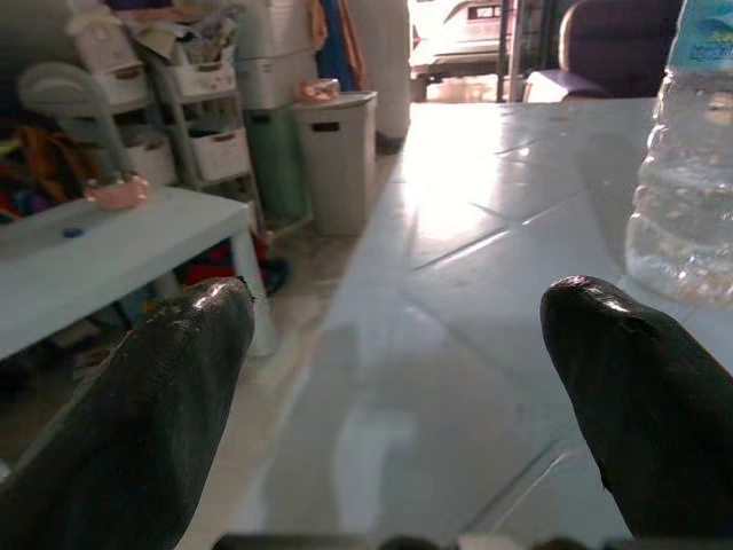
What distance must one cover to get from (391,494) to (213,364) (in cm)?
7.7

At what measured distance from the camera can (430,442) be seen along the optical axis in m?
0.15

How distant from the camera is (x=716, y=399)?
0.06 metres

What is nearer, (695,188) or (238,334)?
(238,334)

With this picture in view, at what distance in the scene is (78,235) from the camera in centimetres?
103.1

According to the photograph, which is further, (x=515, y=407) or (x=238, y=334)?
(x=515, y=407)

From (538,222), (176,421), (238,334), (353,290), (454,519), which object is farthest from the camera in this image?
(538,222)

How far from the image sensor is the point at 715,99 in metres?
0.18

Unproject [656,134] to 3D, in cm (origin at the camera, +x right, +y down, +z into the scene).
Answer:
(12.5, -6.1, 20.3)

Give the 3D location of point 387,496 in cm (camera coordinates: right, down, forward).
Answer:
(0.5, 6.3, 13.2)

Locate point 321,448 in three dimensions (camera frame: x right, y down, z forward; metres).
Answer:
(-0.016, 0.055, 0.147)

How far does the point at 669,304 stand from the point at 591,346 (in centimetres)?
15.1

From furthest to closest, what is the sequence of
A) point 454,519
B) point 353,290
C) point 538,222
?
point 538,222
point 353,290
point 454,519

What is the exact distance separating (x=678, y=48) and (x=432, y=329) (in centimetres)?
14.9

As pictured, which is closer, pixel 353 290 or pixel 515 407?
pixel 515 407

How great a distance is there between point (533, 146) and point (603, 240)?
220mm

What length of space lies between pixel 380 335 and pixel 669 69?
0.16 m

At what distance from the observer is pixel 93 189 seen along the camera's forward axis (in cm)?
115.4

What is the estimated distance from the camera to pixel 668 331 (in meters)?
0.07

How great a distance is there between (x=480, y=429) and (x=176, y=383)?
4.35 inches

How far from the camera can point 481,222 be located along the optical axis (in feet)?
0.96

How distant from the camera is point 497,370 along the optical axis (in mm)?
174

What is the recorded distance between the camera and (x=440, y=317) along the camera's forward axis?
0.664 feet
